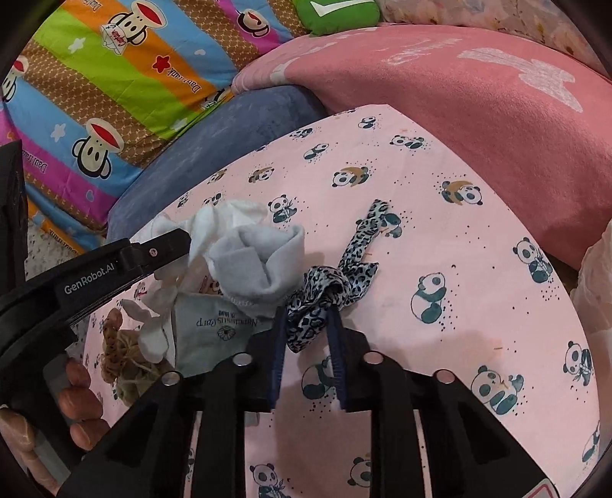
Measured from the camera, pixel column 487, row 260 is 0.122 metres away.
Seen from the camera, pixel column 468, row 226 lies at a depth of 0.139 metres.
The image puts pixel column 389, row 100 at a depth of 0.321 metres.
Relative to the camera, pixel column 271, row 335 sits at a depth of 0.092 metres.
